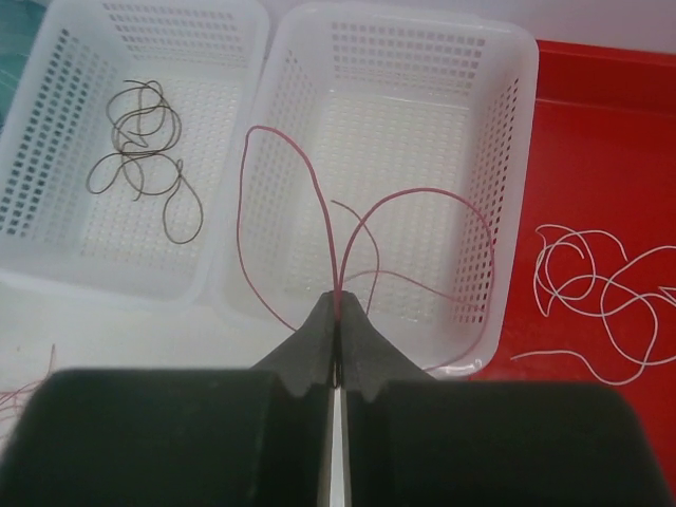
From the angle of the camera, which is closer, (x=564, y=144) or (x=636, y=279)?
(x=636, y=279)

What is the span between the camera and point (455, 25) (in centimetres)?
43.3

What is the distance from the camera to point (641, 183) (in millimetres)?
474

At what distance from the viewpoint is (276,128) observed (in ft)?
1.464

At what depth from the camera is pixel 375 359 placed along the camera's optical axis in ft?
0.279

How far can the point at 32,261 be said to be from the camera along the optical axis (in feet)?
1.487

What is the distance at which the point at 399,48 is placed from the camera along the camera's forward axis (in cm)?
46.6

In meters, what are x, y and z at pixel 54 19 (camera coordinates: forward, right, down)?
(0.474, -0.336, -0.272)

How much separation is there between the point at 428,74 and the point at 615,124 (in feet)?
0.771

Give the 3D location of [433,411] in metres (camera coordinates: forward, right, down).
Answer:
(0.031, 0.007, 0.012)

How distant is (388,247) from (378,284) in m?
0.045

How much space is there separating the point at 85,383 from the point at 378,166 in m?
0.490

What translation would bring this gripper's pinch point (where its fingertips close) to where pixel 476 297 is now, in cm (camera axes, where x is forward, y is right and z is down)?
(24.3, 13.1, 2.5)

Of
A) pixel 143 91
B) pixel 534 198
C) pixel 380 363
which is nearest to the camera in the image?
pixel 380 363

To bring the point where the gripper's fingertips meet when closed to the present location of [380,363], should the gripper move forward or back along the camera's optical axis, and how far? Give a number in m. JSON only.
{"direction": "back", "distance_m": 0.067}

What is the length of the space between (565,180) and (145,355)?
53.8 centimetres

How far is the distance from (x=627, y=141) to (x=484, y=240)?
0.247 metres

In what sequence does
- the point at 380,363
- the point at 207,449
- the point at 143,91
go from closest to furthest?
1. the point at 207,449
2. the point at 380,363
3. the point at 143,91

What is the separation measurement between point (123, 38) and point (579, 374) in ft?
2.225

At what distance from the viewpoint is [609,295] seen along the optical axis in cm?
44.1

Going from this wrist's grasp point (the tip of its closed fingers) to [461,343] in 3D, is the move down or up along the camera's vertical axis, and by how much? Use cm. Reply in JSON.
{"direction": "down", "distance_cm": 6.6}

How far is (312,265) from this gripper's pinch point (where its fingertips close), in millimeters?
333

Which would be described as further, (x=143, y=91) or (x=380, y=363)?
(x=143, y=91)

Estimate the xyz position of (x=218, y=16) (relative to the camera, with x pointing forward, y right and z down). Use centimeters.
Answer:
(47.3, -14.3, -27.5)

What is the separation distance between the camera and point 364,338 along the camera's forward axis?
0.320 ft

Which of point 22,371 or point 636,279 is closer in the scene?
point 636,279

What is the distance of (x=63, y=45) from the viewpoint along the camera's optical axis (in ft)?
1.588
